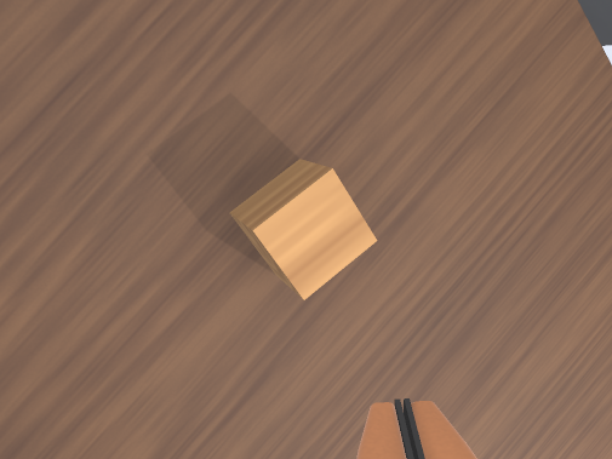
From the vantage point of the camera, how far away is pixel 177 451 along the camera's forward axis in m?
0.226

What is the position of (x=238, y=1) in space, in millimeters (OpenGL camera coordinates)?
(-23, 78, -199)

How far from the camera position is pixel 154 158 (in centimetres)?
20.0

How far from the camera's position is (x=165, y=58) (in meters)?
0.194

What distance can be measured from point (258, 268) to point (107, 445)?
0.089 meters

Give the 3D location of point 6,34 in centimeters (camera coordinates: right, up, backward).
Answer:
(-9.0, 5.9, -17.7)

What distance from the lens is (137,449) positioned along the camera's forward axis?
220mm

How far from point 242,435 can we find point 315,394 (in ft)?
0.116

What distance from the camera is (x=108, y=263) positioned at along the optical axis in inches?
7.92

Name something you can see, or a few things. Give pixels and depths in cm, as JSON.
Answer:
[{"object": "block", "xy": [304, 225], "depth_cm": 19.2}]

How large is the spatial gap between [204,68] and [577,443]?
0.289 m

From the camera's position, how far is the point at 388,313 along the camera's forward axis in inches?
9.83

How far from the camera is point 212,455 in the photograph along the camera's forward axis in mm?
233

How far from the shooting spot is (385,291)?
0.810 feet
